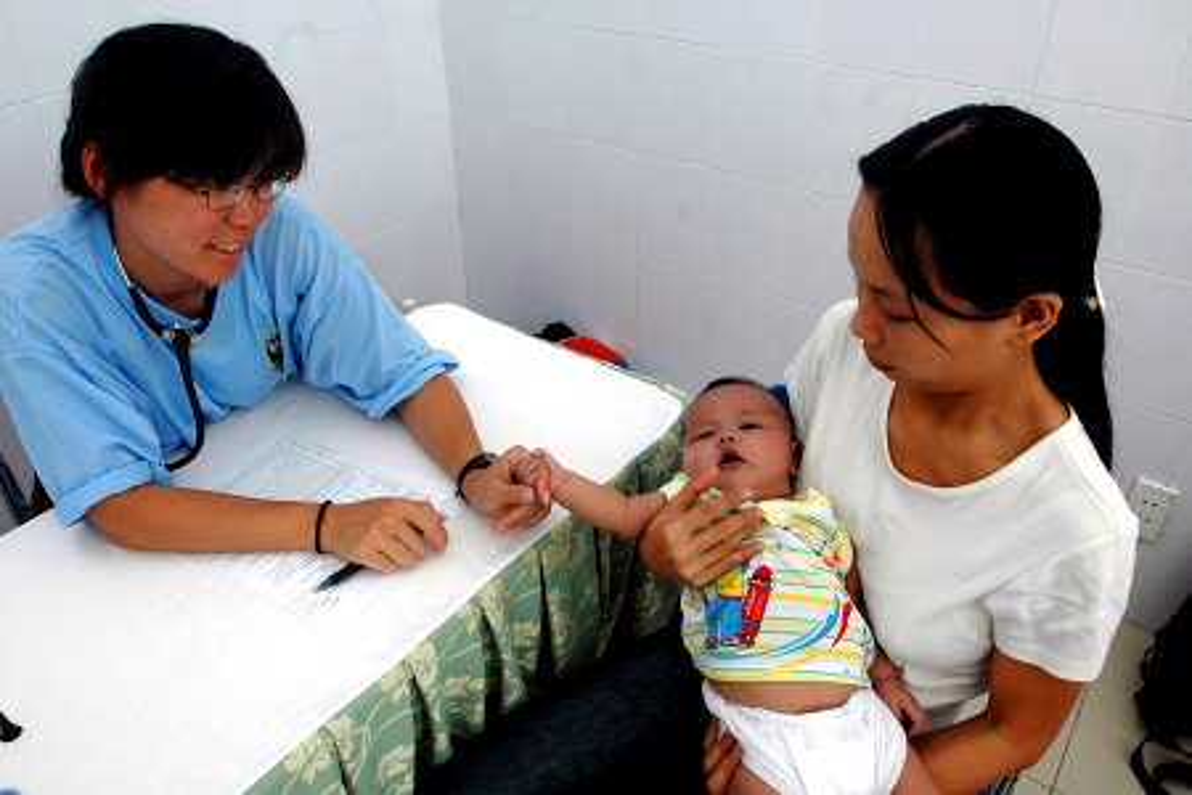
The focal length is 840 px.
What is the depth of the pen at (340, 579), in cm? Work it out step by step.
Edge pixels: (317, 591), (360, 564)
Physical size parallel to the image plane: about 6.4 cm
Size in the image = sqrt((360 - 317)^2 + (591 - 564)^2) = 51 px
Depth = focal length * physical size / size in the image = 840 * 6.4 / 51 = 105.4 cm
